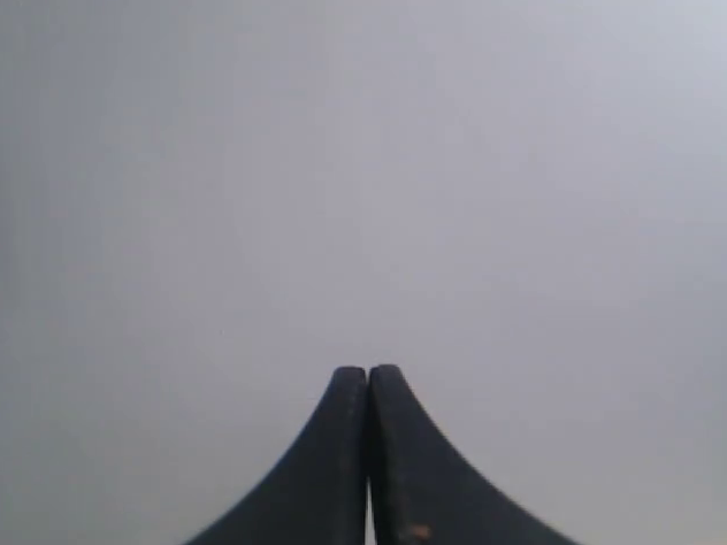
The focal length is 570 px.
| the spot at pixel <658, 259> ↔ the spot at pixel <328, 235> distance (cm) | 36 |
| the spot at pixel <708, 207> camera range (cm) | 61 |
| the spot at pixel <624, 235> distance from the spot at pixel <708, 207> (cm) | 9 |
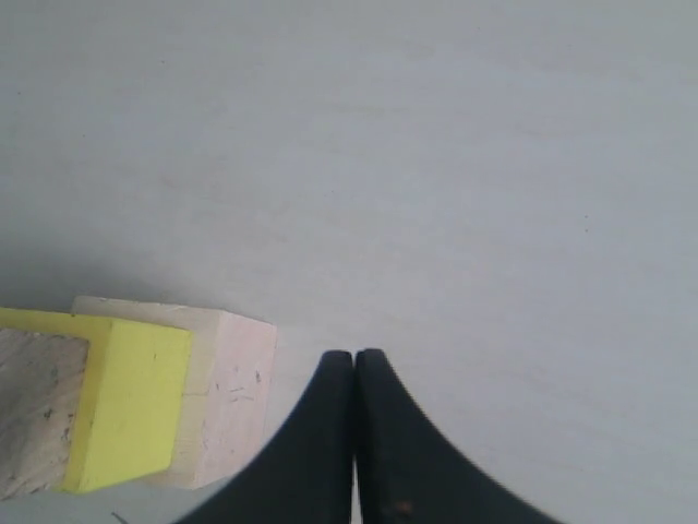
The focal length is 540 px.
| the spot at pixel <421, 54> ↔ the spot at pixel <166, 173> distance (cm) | 19 |
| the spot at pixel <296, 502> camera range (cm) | 6 |
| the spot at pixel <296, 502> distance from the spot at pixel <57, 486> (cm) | 16 |
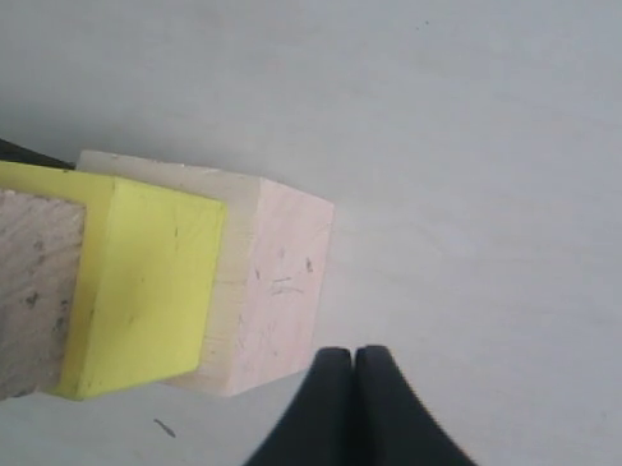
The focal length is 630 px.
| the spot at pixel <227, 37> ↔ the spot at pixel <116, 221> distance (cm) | 18 |
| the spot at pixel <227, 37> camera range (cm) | 32 |
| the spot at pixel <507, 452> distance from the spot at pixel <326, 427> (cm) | 20 |
